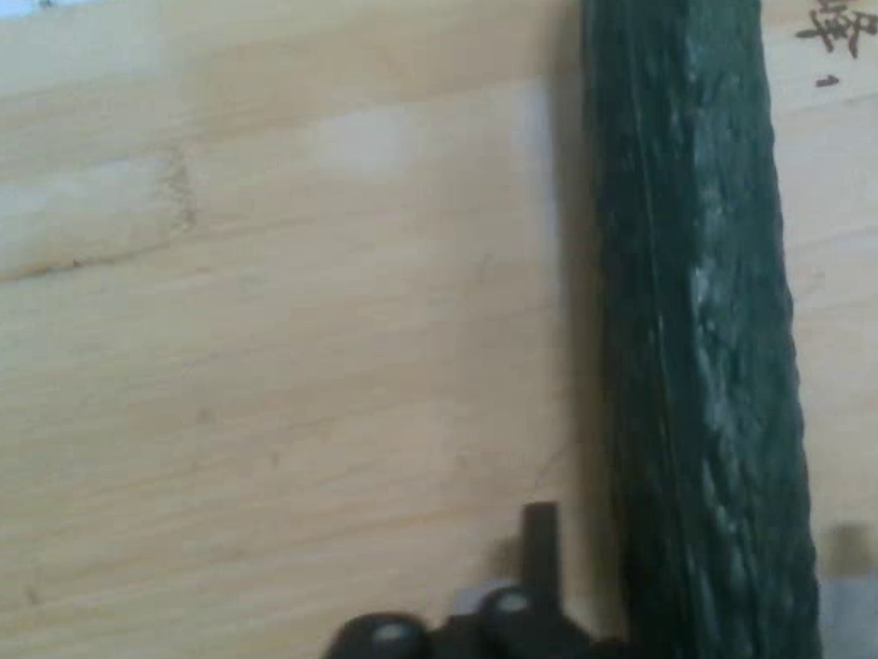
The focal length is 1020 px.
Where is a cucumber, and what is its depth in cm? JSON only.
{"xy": [710, 496], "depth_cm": 18.5}
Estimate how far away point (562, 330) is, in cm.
23.0
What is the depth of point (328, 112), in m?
0.243
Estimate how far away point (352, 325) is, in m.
0.230
